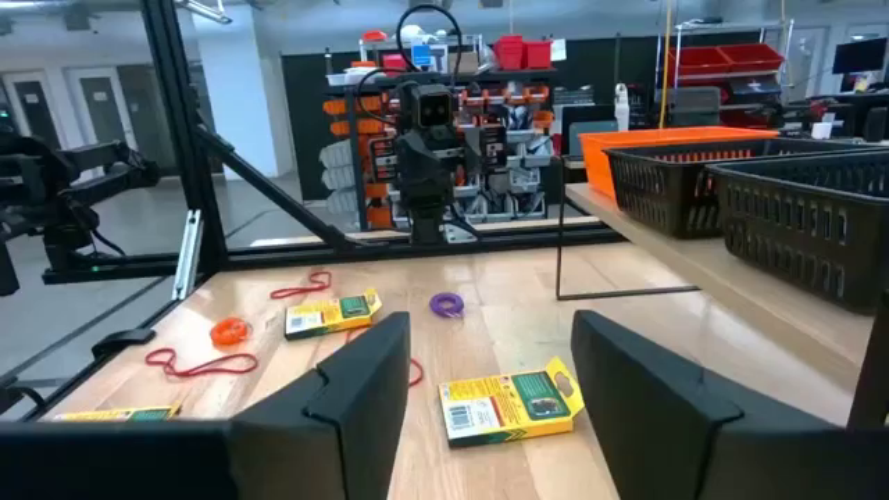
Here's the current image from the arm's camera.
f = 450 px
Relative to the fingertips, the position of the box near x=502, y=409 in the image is lower.
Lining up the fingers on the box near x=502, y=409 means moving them 33mm to the right and 187mm down.
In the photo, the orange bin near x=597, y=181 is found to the right of the gripper.
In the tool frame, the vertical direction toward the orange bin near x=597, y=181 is down.
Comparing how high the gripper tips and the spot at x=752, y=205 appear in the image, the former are lower.
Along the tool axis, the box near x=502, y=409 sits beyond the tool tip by 197mm.
